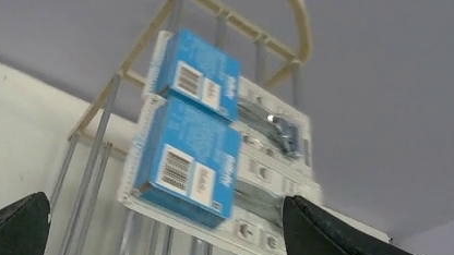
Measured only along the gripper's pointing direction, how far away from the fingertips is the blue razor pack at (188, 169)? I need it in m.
Roughly 0.108 m
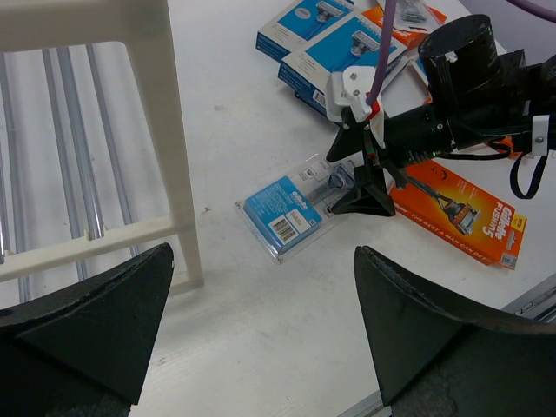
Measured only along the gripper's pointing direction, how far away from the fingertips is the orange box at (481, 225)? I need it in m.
Roughly 0.214 m
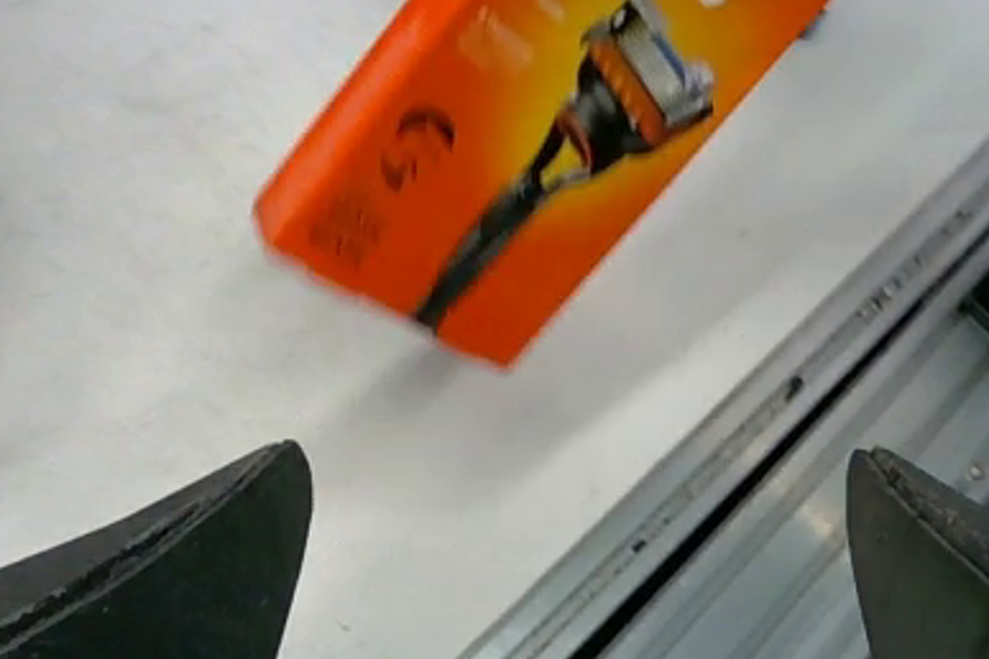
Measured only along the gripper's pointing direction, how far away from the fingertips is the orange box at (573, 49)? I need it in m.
Roughly 0.171 m
